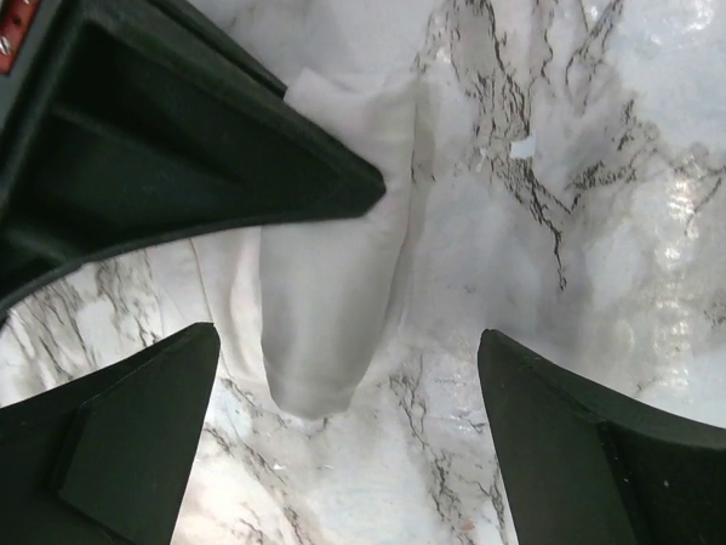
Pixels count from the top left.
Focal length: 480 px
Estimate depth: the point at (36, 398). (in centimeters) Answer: 8.7 centimeters
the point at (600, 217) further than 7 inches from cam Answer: No
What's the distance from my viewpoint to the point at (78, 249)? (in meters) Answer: 0.121 meters
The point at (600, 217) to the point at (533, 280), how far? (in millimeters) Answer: 26 millimeters
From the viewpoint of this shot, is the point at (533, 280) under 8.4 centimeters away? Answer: No
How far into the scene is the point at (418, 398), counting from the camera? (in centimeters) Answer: 17.5 centimeters
